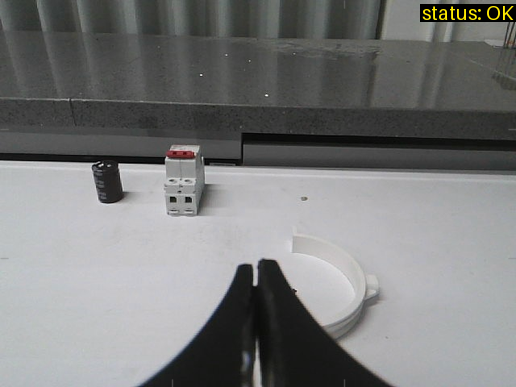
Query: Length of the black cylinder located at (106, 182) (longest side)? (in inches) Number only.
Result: 2.1
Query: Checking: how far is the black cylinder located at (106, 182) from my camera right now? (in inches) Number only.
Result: 18.8
